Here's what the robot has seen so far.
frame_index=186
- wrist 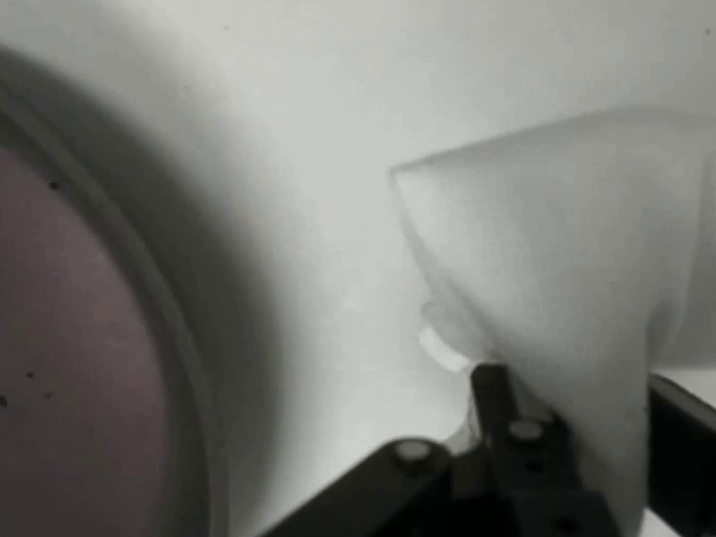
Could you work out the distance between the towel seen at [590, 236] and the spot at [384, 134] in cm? 12.6 centimetres
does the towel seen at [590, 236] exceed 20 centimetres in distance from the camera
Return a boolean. False
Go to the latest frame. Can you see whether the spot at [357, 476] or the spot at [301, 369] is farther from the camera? I think the spot at [301, 369].
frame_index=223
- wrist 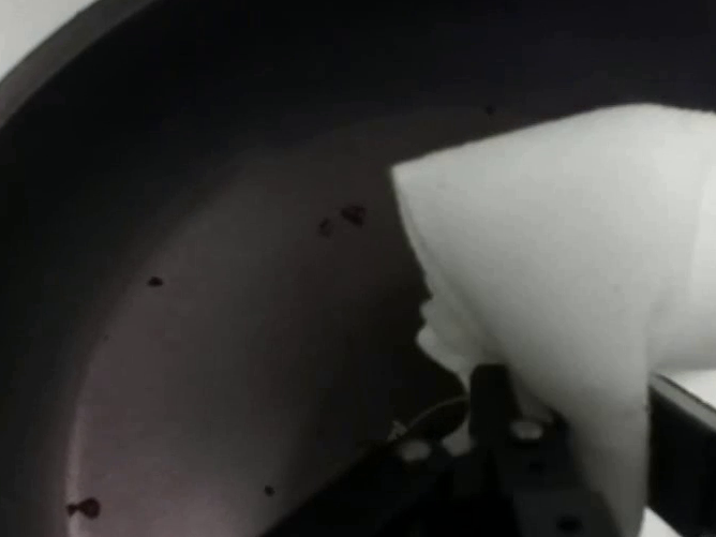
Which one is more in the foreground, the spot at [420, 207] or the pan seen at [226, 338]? Closer: the spot at [420, 207]
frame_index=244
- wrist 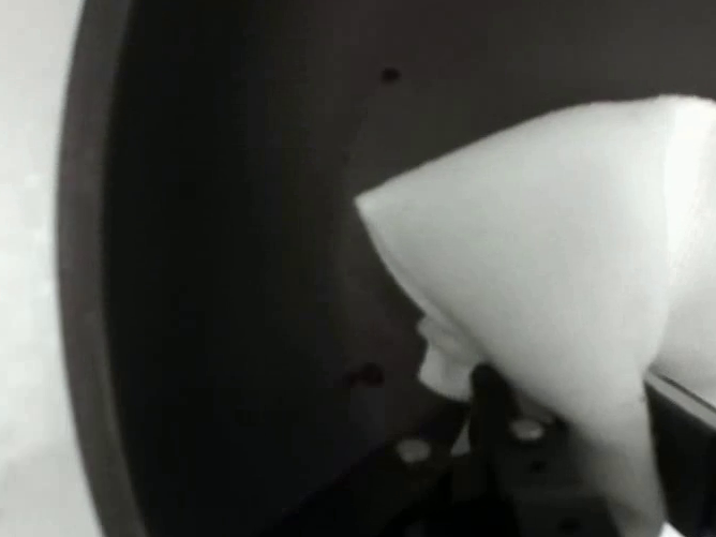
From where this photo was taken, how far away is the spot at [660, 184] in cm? The spot at [660, 184] sits about 15.0 centimetres away.
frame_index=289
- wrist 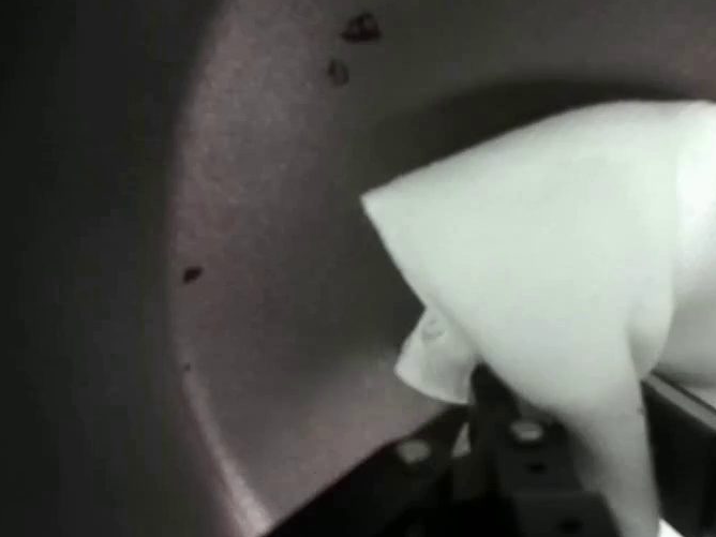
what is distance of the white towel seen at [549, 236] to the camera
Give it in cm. 14.7 centimetres.
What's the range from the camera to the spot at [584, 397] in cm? I'd estimate 13.7 centimetres.
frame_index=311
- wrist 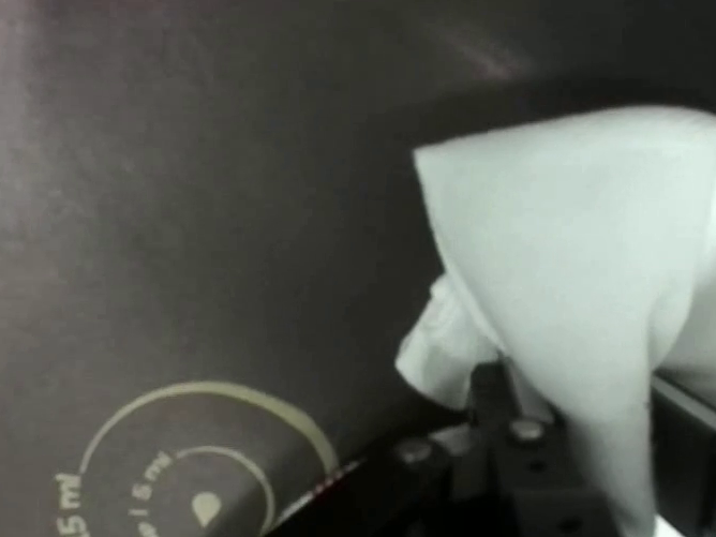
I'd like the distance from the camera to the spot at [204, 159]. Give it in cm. It's roughly 16.8 centimetres from the lens.
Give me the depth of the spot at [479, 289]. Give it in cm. That's 15.5 centimetres.
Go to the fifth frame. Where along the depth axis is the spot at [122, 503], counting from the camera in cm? Around 18.1 centimetres.
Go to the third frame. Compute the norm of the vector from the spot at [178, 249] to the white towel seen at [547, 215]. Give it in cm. Around 7.0 centimetres, point to point.
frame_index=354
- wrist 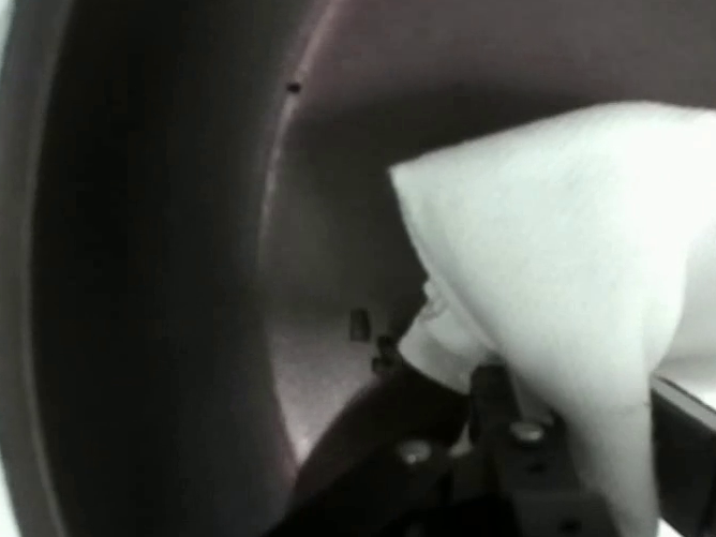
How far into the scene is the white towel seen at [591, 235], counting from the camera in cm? 14.9 centimetres.
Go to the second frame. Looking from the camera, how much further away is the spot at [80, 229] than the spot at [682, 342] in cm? By about 6.7 centimetres.
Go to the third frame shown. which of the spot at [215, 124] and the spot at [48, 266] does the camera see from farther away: The spot at [48, 266] sits farther back.
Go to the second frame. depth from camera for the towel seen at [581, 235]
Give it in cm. Depth: 14.5 centimetres.
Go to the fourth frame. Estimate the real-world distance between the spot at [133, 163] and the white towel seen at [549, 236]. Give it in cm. About 8.4 centimetres apart.
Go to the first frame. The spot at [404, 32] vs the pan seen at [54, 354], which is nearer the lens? The spot at [404, 32] is the nearer one.
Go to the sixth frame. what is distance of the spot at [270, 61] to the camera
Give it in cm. It's roughly 18.7 centimetres from the lens.
